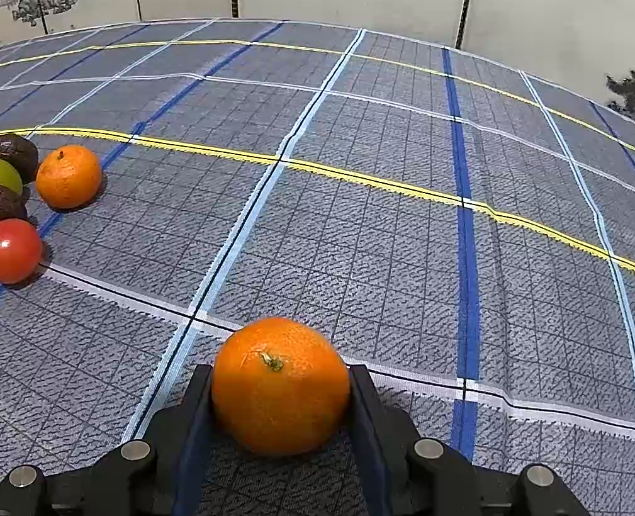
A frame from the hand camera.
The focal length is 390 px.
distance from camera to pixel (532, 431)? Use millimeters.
116 millimeters from the camera.
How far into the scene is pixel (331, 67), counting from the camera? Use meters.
0.326 meters or so.
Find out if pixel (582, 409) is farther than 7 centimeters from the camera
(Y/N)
Y.
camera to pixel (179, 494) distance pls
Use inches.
It's about 2.4 inches away.
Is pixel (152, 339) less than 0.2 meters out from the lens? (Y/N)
Y.
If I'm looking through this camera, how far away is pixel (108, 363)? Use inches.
Looks like 4.9 inches.
